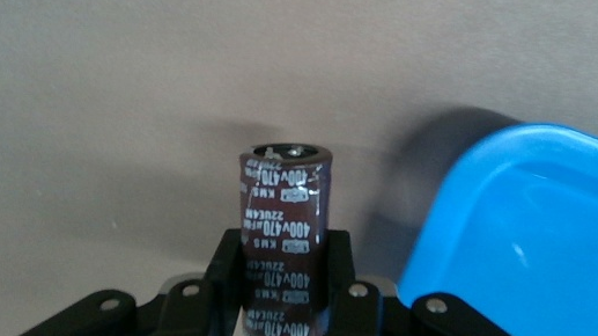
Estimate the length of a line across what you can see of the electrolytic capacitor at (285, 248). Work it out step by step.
Actual size: about 2.5 cm
Opposite edges: (242, 248), (324, 248)
Size in the image = 324 - 242 = 82 px
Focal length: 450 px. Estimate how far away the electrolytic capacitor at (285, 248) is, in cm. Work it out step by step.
Distance = focal length * actual size / size in the image = 450 * 2.5 / 82 = 13.7 cm
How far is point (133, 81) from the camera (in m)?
0.175
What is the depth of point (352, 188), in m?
0.188
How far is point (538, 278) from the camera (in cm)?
19.8
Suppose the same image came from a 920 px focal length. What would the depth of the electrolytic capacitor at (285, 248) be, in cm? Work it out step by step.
Distance = focal length * actual size / size in the image = 920 * 2.5 / 82 = 28.0 cm
